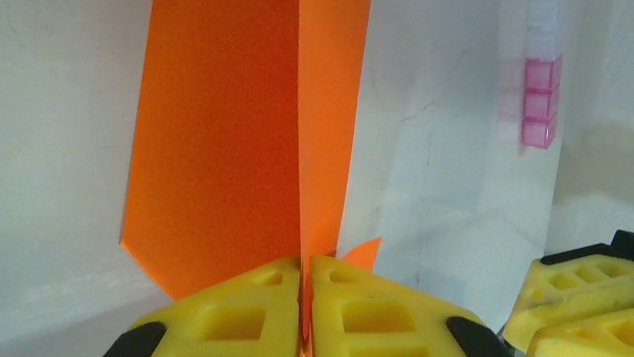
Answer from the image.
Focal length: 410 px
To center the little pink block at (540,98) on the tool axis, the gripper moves 0.220 metres to the right and 0.072 metres down.
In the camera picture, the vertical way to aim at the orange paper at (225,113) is up.
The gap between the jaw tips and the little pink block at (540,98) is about 0.367 metres.
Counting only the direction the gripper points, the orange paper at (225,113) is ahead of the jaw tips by 0.046 metres.
